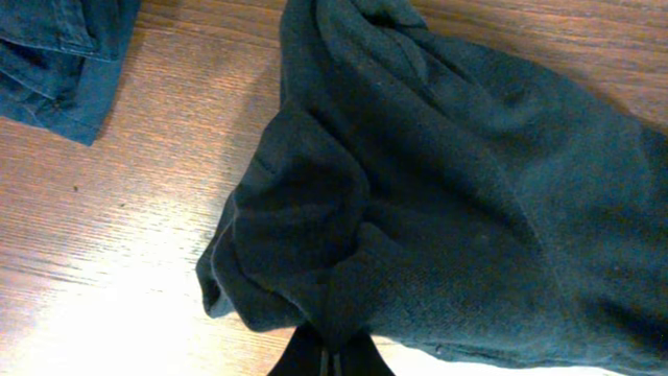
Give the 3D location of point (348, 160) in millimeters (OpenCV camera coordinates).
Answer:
(6, -13, 159)

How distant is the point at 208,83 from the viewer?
176mm

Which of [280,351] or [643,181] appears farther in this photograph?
[280,351]

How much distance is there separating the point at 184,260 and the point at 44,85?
0.382 feet

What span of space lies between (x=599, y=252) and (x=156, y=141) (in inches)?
9.71

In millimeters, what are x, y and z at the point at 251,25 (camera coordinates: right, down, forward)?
(-41, -80, 165)

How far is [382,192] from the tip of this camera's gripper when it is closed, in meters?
0.08

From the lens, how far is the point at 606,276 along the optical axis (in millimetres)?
179

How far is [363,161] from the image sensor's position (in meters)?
0.16

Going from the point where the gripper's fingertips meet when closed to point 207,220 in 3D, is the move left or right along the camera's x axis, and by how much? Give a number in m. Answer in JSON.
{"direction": "left", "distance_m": 0.075}

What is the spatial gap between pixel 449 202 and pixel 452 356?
10.0 cm

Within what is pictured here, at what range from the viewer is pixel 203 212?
20.0cm

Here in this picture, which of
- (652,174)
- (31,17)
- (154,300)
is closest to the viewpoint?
(31,17)

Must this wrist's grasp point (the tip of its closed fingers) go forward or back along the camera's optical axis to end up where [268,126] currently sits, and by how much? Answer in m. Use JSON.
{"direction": "forward", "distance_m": 0.069}

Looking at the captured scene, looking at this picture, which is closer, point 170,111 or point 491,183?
point 491,183

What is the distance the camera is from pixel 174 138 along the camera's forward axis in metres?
0.19

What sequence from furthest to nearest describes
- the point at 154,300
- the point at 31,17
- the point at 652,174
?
the point at 154,300, the point at 652,174, the point at 31,17

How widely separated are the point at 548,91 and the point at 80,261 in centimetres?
28.8

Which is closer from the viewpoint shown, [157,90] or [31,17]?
[31,17]

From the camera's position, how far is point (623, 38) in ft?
0.50

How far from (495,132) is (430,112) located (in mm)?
34

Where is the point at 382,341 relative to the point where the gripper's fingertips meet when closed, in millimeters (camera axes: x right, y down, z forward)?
(32, 65, 123)

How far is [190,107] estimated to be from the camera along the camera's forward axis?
0.18 meters

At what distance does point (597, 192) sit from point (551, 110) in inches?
2.01

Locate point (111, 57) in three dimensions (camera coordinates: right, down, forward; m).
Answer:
(-0.100, -0.058, 0.150)

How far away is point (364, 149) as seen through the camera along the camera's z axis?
0.16 metres

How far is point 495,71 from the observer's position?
0.511 ft
